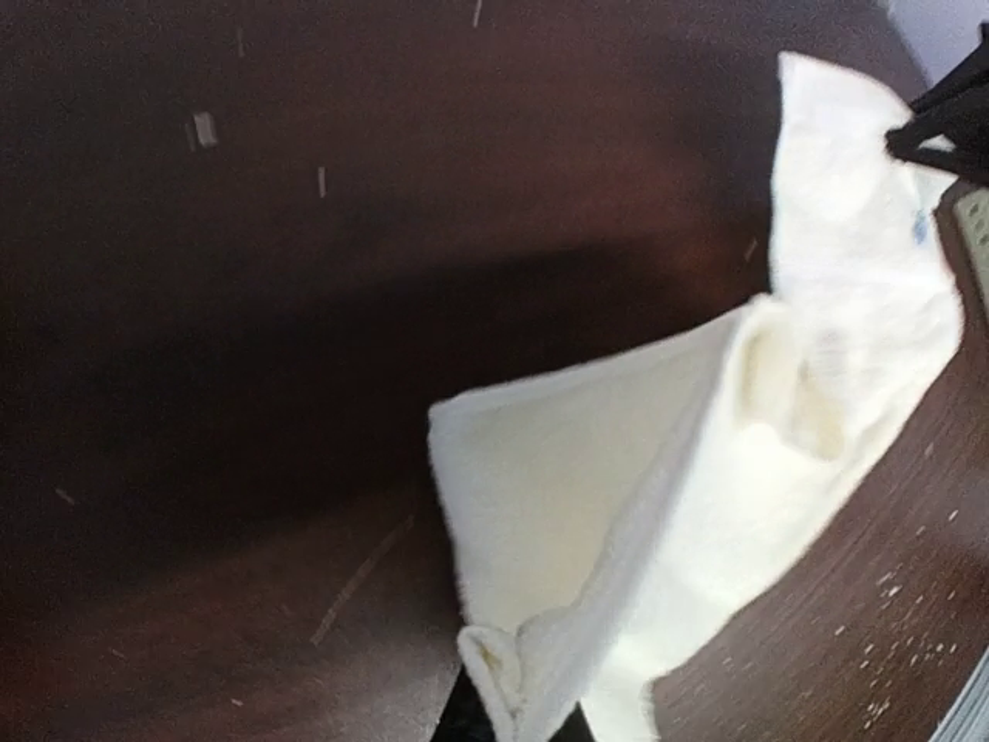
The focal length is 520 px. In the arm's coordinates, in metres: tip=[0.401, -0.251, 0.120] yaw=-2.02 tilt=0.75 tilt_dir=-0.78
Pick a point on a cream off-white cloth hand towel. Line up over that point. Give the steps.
Cream off-white cloth hand towel: at (550, 464)
Where the gripper would land: (439, 596)
Offset right in the image ≈ 0.036 m
Offset up in the image ≈ 0.049 m
Image right, in the arm's axes = (cos(yaw), sin(yaw)) = (cos(-2.02), sin(-2.02)) = (-0.434, -0.901)
Image up, in the arm's axes = (-sin(yaw), cos(yaw)) = (0.901, -0.434)
Move = offset right × image right + offset up × image up = 0.036 × (-0.434, -0.901) + 0.049 × (0.901, -0.434) = (0.029, -0.054) m
Goal = tip + move = (0.401, -0.251) + (0.029, -0.054) = (0.430, -0.305) m
Distance to move = √(0.029² + (-0.054)²) = 0.061 m
Already lined up (within 0.02 m)? 0.061 ≥ 0.02, so no
